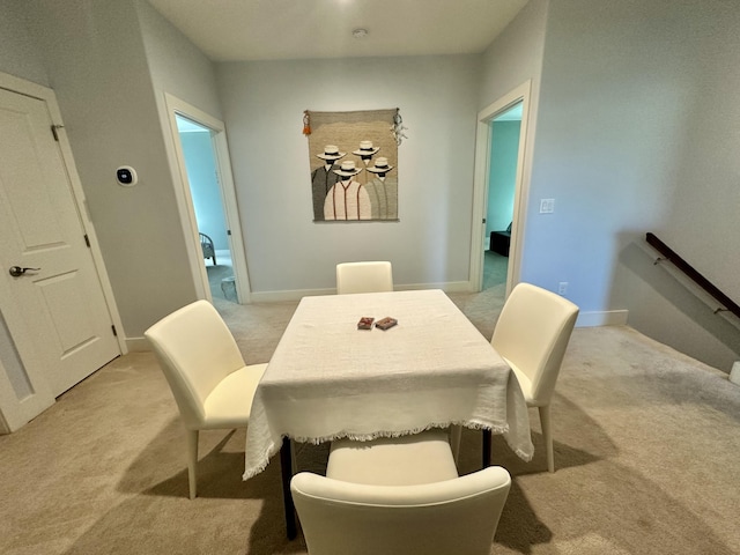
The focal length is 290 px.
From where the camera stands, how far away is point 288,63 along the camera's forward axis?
2.97 m

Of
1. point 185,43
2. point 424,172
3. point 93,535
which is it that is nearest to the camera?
point 93,535

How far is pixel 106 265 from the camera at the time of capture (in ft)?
7.73

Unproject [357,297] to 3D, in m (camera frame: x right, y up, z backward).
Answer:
(-0.07, -0.11, -1.64)

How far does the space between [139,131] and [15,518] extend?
225cm

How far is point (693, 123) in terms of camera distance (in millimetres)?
2309

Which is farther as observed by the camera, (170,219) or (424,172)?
(424,172)

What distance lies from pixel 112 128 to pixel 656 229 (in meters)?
4.39

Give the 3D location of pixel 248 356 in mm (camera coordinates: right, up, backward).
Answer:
(-1004, -652, -2410)

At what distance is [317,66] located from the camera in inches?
118

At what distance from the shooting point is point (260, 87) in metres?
3.02

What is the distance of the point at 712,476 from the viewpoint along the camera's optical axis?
4.26 ft

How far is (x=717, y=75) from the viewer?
86.3 inches

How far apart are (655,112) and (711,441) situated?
2.33 meters

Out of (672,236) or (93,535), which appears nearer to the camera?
(93,535)

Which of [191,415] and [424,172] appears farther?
[424,172]

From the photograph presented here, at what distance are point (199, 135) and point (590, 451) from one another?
6.78 metres

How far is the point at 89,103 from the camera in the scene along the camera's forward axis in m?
2.06

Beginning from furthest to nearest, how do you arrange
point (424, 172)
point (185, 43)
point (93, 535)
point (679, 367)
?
point (424, 172) → point (185, 43) → point (679, 367) → point (93, 535)

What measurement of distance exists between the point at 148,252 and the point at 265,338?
117 centimetres

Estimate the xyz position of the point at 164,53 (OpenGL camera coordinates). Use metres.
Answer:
(-1.53, 1.67, -2.19)

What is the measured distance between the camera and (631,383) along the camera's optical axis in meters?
1.94

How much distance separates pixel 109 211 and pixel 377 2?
256cm
